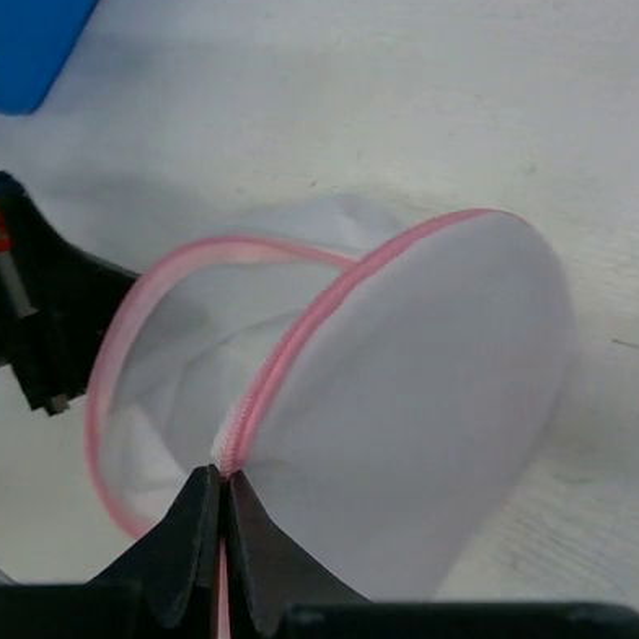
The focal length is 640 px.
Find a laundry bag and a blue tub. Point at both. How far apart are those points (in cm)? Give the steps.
Laundry bag: pixel (225, 364), depth ≈ 32.4 cm
Blue tub: pixel (26, 18), depth ≈ 36.8 cm
Offset across the image ≈ 23.2 cm
Depth offset = 36.8 - 32.4 = 4.4 cm
Straight-line distance = √(offset across the image² + depth offset²) = √(23.2² + 4.4²) = 23.6 cm
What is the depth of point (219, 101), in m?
0.354
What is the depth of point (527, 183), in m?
0.269
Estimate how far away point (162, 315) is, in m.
0.317
